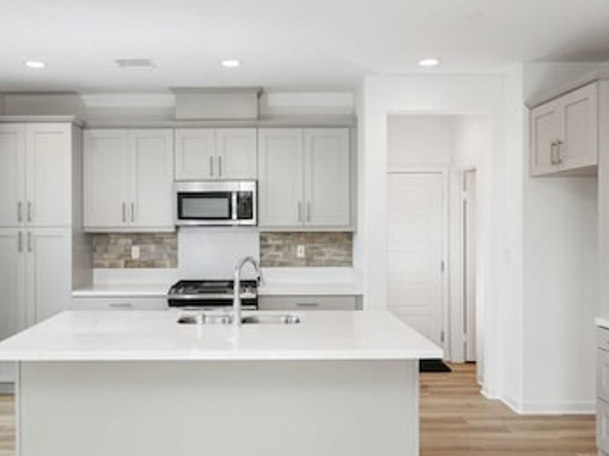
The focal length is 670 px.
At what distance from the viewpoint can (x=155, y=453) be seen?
122 inches

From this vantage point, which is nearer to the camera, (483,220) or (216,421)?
(216,421)

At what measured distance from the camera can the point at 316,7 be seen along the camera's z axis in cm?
363

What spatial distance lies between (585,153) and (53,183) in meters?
3.89

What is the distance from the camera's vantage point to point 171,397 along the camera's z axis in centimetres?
310

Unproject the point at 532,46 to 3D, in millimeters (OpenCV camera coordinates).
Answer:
(1469, -1175, 4489)

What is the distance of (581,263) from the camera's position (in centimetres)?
496

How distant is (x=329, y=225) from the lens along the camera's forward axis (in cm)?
572

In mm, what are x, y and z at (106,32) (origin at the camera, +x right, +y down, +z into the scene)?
(-1186, -1167, 3960)

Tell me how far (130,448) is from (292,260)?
313cm

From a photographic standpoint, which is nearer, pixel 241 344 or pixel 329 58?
pixel 241 344

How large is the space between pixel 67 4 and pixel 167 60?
124 cm

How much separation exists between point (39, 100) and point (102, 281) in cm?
170

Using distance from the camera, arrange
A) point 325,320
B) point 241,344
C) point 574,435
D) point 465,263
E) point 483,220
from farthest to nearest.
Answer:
1. point 465,263
2. point 483,220
3. point 574,435
4. point 325,320
5. point 241,344

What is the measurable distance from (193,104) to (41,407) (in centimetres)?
325

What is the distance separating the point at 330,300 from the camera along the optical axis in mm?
5331

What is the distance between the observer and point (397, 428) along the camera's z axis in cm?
316

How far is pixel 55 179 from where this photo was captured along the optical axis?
17.5ft

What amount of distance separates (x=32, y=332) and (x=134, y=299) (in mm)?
2120

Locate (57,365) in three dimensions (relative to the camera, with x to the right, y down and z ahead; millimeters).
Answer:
(-1158, 644, 3054)

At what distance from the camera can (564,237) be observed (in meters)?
4.95

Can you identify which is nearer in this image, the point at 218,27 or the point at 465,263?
the point at 218,27

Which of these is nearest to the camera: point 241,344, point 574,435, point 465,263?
point 241,344
